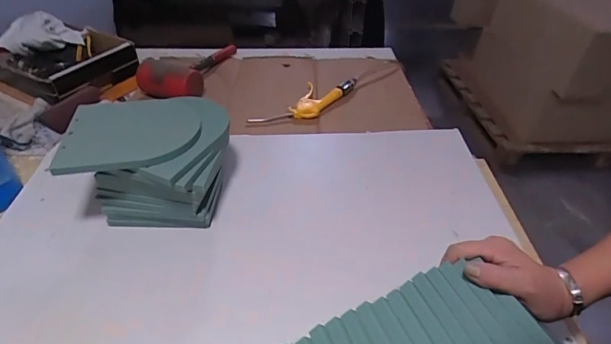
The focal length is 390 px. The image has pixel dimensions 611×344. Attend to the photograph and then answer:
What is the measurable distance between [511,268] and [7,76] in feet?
3.389

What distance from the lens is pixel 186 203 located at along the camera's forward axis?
0.529 meters

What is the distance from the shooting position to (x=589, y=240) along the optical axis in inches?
70.53

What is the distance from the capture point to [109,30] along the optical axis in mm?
1575

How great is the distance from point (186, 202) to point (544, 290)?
42.1cm

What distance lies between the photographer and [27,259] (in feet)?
1.705

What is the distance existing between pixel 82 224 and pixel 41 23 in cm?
56.6

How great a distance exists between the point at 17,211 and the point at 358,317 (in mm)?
554

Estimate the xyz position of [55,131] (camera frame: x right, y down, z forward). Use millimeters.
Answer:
(-496, -80, 776)

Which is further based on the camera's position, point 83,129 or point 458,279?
point 83,129

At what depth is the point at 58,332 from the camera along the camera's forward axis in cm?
48.4

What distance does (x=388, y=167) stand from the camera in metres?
0.744

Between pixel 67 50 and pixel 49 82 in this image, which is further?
pixel 67 50

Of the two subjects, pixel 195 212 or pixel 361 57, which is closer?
pixel 195 212

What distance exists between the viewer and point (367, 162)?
0.739 m

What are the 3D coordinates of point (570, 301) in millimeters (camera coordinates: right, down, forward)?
(247, 121, 365)

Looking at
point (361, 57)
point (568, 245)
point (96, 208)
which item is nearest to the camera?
point (96, 208)

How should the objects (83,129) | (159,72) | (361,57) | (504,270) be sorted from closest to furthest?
(504,270) → (83,129) → (159,72) → (361,57)

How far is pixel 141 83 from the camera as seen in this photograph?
878mm

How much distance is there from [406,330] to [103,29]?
64.90 inches

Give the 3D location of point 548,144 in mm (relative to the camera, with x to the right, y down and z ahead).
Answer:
(1338, -154, 2154)

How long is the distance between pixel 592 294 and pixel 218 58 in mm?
1052

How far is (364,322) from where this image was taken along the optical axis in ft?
1.111
